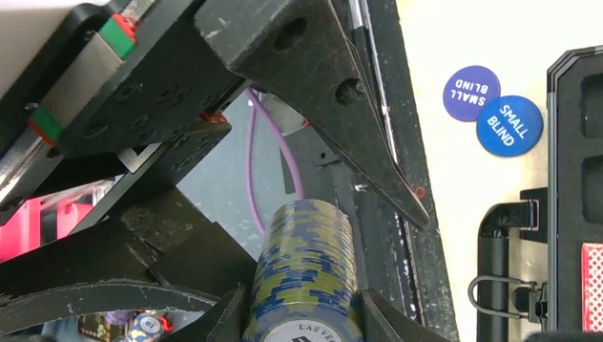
<question>What's farther from the viewpoint: the surface at <359, 241> or the surface at <212, 39>?</question>
<answer>surface at <359, 241></answer>
<question>What's farther from the viewpoint: the surface at <474, 203> or the surface at <218, 94>?</question>
<answer>surface at <474, 203></answer>
<question>What's farther from the viewpoint: the surface at <151, 38> or the surface at <358, 206>?</question>
<answer>surface at <358, 206></answer>
<question>Report the depth value at the surface at <15, 117>. I need it in centimeters. Just the number.</question>
<answer>8.5</answer>
